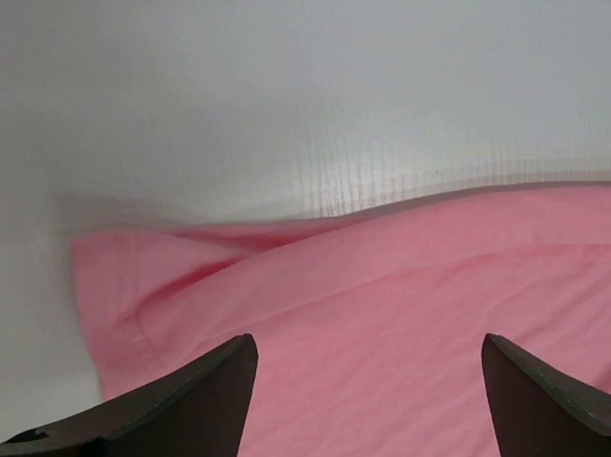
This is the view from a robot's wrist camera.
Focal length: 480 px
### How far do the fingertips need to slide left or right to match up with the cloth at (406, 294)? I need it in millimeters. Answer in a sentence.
With respect to the gripper tips, the lateral displacement of the cloth at (406, 294) is 20 millimeters to the right.

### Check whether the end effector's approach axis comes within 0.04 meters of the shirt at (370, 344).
no

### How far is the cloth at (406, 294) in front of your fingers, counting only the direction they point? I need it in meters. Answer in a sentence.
The forward offset of the cloth at (406, 294) from the gripper's fingertips along the approach axis is 0.081 meters.

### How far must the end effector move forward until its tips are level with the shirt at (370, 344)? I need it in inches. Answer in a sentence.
Depth-wise, along the approach, the shirt at (370, 344) lies in front of the fingers by 2.4 inches.

